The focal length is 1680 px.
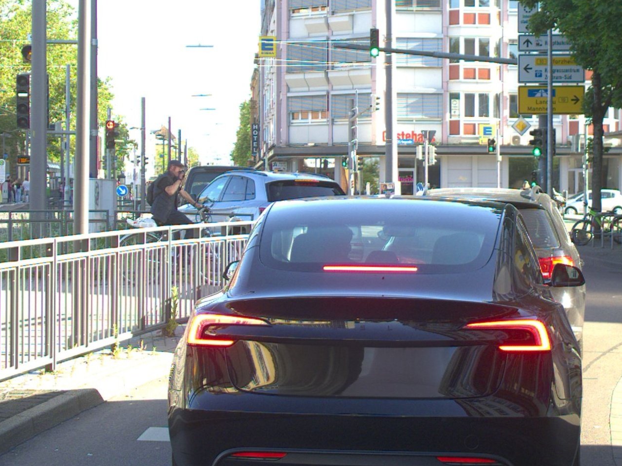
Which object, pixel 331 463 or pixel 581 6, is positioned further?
pixel 581 6

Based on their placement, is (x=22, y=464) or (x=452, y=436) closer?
(x=452, y=436)

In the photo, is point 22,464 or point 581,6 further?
point 581,6

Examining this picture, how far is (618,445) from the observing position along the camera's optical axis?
996 centimetres

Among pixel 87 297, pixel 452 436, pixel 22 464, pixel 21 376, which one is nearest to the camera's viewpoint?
pixel 452 436

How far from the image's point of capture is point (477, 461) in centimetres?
680

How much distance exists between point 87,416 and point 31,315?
88 centimetres

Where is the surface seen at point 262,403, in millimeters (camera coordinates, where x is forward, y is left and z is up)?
(6948, 198, -699)

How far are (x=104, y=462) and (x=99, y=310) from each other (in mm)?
3440

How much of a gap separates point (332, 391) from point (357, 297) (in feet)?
1.31

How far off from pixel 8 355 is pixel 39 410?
0.61 metres

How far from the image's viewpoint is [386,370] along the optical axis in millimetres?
6851

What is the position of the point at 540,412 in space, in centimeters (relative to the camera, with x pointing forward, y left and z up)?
(686, -93, -72)

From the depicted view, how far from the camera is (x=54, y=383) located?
1140 cm

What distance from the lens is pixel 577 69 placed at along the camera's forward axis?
160ft

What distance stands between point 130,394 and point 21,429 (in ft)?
7.17

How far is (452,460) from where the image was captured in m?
6.76

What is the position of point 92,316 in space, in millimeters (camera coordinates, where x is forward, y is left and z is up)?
(12331, 1604, -607)

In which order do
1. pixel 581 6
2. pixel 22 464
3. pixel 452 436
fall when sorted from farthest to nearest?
pixel 581 6 > pixel 22 464 > pixel 452 436

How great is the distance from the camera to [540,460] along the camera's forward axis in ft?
22.5

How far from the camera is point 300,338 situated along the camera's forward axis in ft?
22.7

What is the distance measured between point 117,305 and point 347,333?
20.3 ft

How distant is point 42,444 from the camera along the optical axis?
9.60 metres
